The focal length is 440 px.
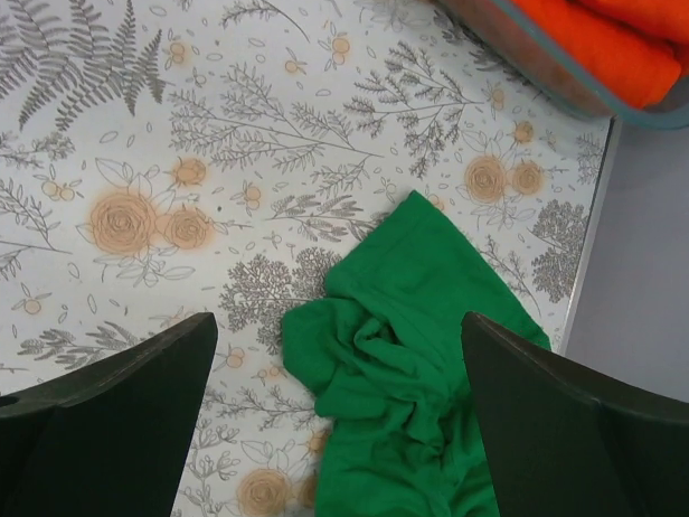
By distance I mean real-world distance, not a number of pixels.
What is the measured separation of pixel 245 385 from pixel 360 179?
0.176m

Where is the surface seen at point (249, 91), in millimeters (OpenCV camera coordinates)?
(-68, -119, 314)

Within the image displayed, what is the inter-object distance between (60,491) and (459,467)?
0.951ft

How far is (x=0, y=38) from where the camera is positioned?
271 millimetres

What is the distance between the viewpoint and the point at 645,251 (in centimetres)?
38.1

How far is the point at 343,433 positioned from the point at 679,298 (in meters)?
0.283

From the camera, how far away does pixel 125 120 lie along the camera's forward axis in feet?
0.957

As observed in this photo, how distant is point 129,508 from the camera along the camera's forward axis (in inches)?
3.47

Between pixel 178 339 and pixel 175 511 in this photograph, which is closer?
pixel 178 339

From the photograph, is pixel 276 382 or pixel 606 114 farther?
pixel 606 114

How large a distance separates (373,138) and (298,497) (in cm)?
28.1

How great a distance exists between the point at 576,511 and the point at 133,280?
0.287 metres

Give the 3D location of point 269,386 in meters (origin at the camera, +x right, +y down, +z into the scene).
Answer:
(-0.056, 0.095, 0.322)

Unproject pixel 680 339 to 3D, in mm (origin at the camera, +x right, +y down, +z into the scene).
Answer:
(258, 62, 334)

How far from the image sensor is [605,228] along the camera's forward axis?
415mm

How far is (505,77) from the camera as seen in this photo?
37.1 centimetres

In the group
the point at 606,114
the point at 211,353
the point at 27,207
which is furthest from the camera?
the point at 606,114

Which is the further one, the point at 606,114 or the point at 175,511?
the point at 606,114

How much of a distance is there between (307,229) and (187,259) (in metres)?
0.087

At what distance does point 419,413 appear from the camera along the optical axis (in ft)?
1.013

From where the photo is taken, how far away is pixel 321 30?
1.075 feet

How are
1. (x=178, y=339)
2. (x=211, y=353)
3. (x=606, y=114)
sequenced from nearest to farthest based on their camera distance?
(x=178, y=339) → (x=211, y=353) → (x=606, y=114)

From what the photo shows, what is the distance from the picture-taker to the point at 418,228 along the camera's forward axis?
0.337 meters
